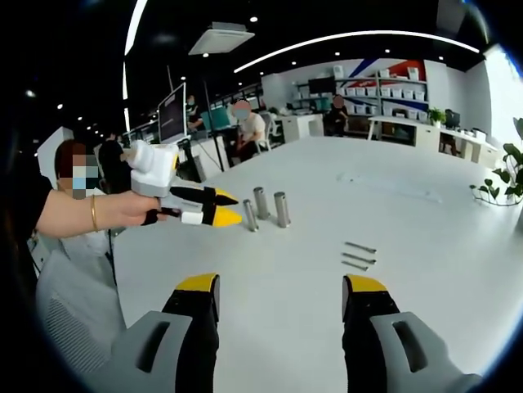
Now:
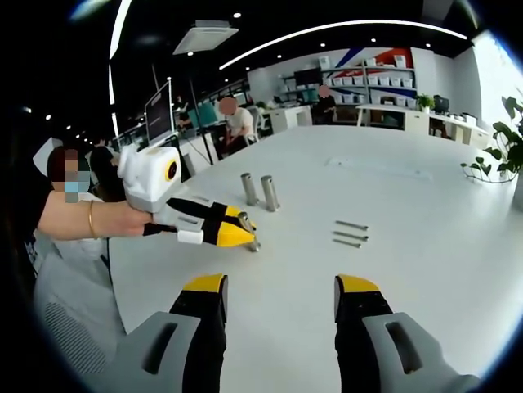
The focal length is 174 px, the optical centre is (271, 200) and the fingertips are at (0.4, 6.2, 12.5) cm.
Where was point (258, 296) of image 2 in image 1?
[264, 309]
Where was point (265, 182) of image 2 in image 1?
[278, 198]
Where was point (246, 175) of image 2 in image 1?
[259, 189]
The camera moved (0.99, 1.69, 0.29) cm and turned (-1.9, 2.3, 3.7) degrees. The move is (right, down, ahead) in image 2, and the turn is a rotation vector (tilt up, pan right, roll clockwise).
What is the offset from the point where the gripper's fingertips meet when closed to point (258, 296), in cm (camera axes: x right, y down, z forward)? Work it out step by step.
In image 1: (264, 309)
Lens distortion: too large to triangulate
Depth ≈ 18.1 cm
Right of the camera ≈ -1.6 cm
Down from the camera ≈ 11.3 cm
Offset = (right, down, depth) - fingertips = (-1.6, 11.3, 18.1) - (0.4, 6.2, 12.5) = (-2.0, 5.1, 5.6) cm
Between the fingers? no
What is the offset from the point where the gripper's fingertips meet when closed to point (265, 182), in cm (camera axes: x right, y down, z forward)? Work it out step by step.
In image 1: (278, 198)
Lens distortion: small
Without the rotation = (278, 198) rotated by (1.9, -2.3, -3.7) degrees = (271, 192)
Shift in y = 192 - 182 = 10 px
Pixels from centre = 192 - 200 = -8 px
Depth = (focal length * move down - pixels from centre * move ahead) / shift = (174 * 1.69 - (-8) * 0.29) / 10 = (294.06 - (-2.32)) / 10 = 296.38 / 10 = 29.6 cm
Right of the camera ≈ -1.2 cm
Down from the camera ≈ -3.1 cm
Offset = (right, down, depth) - fingertips = (-1.2, -3.1, 29.6) - (0.4, 6.2, 12.5) = (-1.6, -9.3, 17.1) cm
Between the fingers? no
